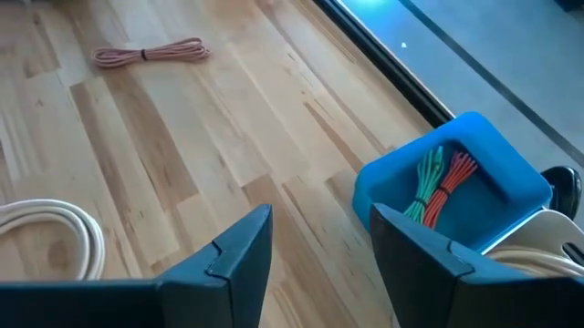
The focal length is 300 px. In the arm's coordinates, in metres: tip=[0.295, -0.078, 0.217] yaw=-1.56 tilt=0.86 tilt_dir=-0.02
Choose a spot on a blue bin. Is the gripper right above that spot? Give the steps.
Blue bin: pixel (491, 204)
Where the gripper would land: (300, 288)
Offset right in the picture ≈ 0.239 m
Offset up in the picture ≈ 0.098 m
Picture right, in the arm's axes = (cos(yaw), sin(yaw)) = (cos(-1.56), sin(-1.56)) = (0.011, -1.000)
Picture up, in the arm's axes = (-sin(yaw), cos(yaw)) = (1.000, 0.011)
Move = offset right · picture right + offset up · picture up = 0.239 · (0.011, -1.000) + 0.098 · (1.000, 0.011) = (0.101, -0.238) m
Target = tip + move = (0.295, -0.078) + (0.101, -0.238) = (0.396, -0.316) m
Length of the move = √(0.101² + (-0.238)²) = 0.259 m
Lined up (within 0.02 m)? 0.259 ≥ 0.02, so no
